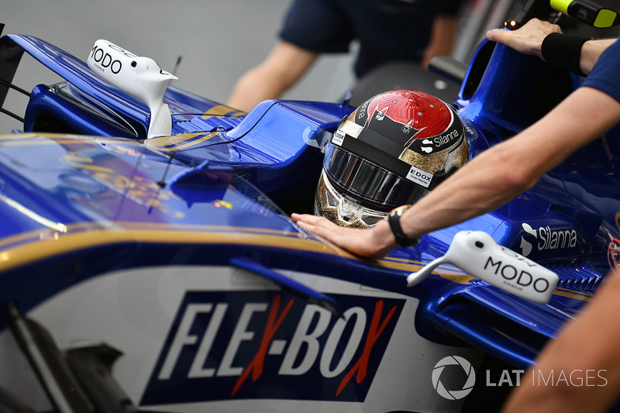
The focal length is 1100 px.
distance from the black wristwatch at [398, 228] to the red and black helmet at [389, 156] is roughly 0.26 m
